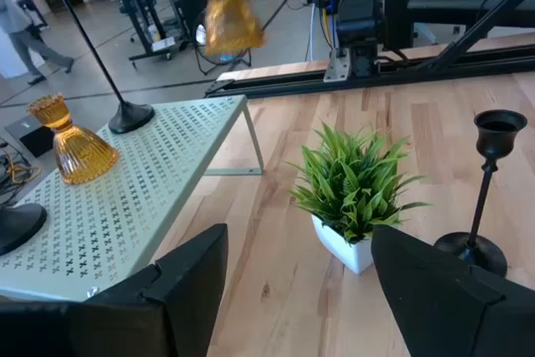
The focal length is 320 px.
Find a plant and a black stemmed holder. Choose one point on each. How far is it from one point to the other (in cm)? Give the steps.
Plant: at (352, 177), depth ≈ 27.4 cm
Black stemmed holder: at (499, 123), depth ≈ 23.7 cm
Gap across the image ≈ 10.9 cm
Depth gap = 27.4 - 23.7 = 3.7 cm
Distance = √(gap across the image² + depth gap²) = √(10.9² + 3.7²) = 11.5 cm
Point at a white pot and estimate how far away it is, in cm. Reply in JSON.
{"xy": [354, 256], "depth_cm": 31.8}
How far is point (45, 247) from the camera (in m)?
0.30
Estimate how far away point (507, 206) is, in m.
0.38
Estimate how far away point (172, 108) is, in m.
0.47
